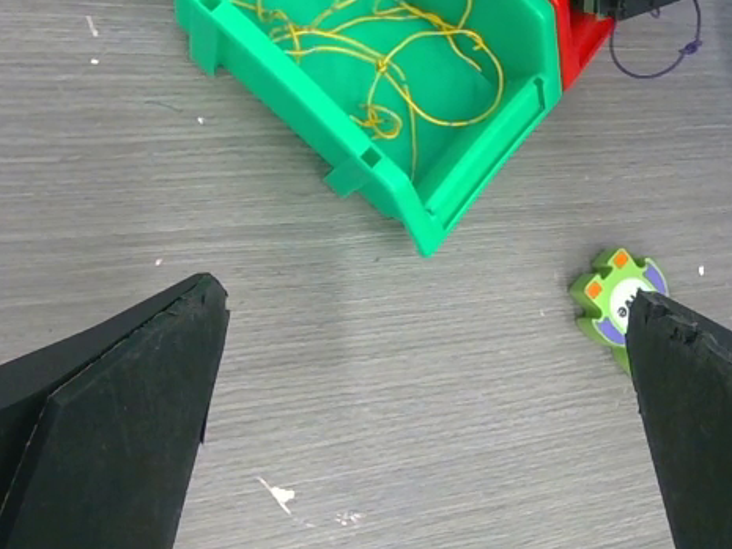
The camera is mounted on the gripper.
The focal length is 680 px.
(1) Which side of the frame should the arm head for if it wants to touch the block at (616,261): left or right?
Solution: right
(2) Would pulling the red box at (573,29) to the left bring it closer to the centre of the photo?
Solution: yes
